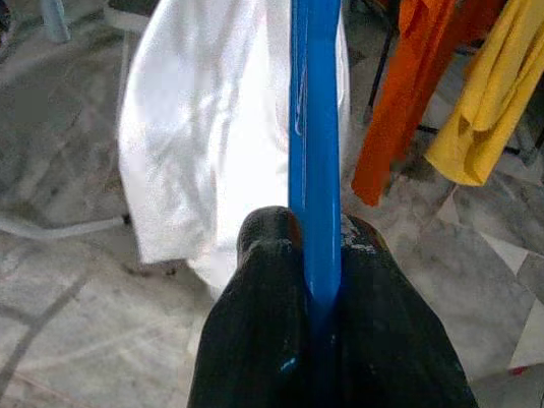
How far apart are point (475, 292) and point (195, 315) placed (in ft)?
2.230

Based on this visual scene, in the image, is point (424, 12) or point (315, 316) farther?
point (424, 12)

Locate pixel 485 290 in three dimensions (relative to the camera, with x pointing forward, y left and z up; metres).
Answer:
(1.025, -0.534, -0.216)

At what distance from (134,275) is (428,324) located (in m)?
0.972

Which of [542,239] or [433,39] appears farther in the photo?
[542,239]

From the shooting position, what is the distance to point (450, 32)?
81.5 centimetres

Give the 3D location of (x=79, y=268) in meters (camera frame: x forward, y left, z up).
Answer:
(0.962, 0.444, -0.148)

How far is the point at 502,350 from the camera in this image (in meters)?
0.919

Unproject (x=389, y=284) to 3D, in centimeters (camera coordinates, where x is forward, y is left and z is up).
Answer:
(6.6, -1.9, -1.3)

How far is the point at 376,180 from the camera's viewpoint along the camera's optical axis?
1.118 m

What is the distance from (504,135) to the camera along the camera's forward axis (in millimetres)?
875

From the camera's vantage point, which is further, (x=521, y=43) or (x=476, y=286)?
(x=476, y=286)

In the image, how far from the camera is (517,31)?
0.725 metres

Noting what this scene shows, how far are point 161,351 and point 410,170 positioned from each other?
90.7 cm

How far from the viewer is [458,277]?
41.11 inches

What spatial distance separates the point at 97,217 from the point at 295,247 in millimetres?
1084

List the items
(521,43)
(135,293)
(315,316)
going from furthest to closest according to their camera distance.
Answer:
(135,293) > (521,43) > (315,316)

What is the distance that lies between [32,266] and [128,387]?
0.380 m

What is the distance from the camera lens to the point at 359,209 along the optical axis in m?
1.180

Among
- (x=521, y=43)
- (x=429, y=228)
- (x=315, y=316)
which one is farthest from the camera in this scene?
(x=429, y=228)

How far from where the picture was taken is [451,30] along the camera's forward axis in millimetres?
815

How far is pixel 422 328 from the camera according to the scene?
60 millimetres
